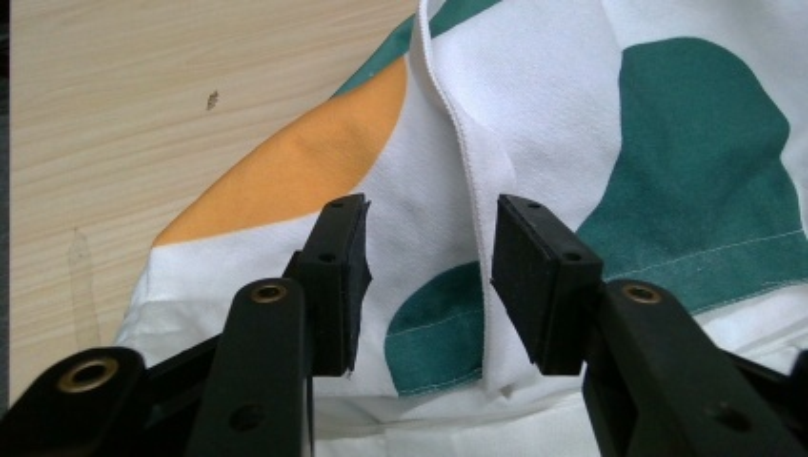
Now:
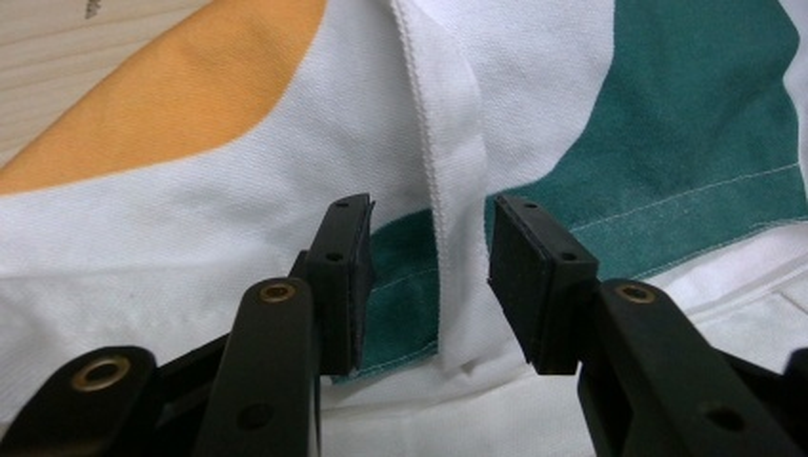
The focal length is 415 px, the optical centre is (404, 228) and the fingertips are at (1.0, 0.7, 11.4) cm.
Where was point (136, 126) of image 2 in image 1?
[261, 196]
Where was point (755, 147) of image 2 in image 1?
[760, 215]
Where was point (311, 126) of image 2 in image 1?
[386, 197]
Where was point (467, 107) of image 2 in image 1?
[506, 186]
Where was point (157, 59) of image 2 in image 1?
[278, 149]
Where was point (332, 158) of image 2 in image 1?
[402, 221]
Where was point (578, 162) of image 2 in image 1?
[597, 227]
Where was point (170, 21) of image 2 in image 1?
[286, 122]
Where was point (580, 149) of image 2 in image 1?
[598, 216]
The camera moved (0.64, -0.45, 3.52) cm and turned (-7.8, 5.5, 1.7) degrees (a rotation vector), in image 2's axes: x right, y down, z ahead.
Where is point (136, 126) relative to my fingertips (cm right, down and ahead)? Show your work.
Same point in image 1: (261, 196)
Lens distortion: small
With the camera's turn undone = (261, 196) rotated by (7.8, -5.5, -1.7) degrees = (209, 141)
Shift in x = 209 - 136 = 73 px
Pixels from centre = 209 - 404 = -195 px
Depth = (focal length * move right - pixels from centre * move ahead) / shift = (415 * 0.64 - (-195) * 3.52) / 73 = (265.6 - (-686.4)) / 73 = 952 / 73 = 13.0 cm
Right of the camera = (x - centre x) * depth / focal length = (136 - 404) * 13.0 / 415 = -8.4 cm
Down from the camera = (y - centre y) * depth / focal length = (126 - 228) * 13.0 / 415 = -3.2 cm
From the fingertips = (right, down, depth) - fingertips = (-8.4, -3.2, 13.0) - (1.0, 0.7, 11.4) = (-9.4, -3.9, 1.6) cm
Between the fingers? no
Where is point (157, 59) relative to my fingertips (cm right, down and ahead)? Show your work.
Same point in image 1: (278, 149)
Lens distortion: small
With the camera's turn undone = (278, 149) rotated by (7.8, -5.5, -1.7) degrees = (224, 89)
Shift in x = 224 - 157 = 67 px
Pixels from centre = 224 - 404 = -180 px
Depth = (focal length * move right - pixels from centre * move ahead) / shift = (415 * 0.64 - (-180) * 3.52) / 67 = (265.6 - (-633.6)) / 67 = 899.2 / 67 = 13.4 cm
Right of the camera = (x - centre x) * depth / focal length = (157 - 404) * 13.4 / 415 = -8.0 cm
Down from the camera = (y - centre y) * depth / focal length = (59 - 228) * 13.4 / 415 = -5.5 cm
From the fingertips = (right, down, depth) - fingertips = (-8.0, -5.5, 13.4) - (1.0, 0.7, 11.4) = (-9.0, -6.2, 2.0) cm
Between the fingers? no
